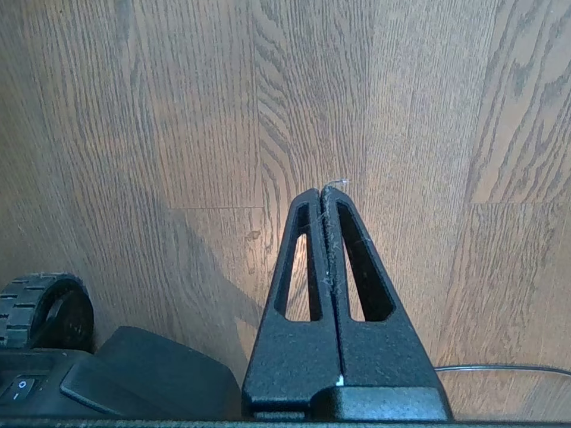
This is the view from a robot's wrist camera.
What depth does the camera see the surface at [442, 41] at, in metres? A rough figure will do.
0.40 m.
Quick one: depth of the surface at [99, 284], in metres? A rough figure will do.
0.54 m.
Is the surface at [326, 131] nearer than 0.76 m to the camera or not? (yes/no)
Yes.
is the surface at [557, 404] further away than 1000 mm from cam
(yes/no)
No.
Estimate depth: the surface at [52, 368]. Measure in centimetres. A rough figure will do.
35 cm.
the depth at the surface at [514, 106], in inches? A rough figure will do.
17 in.
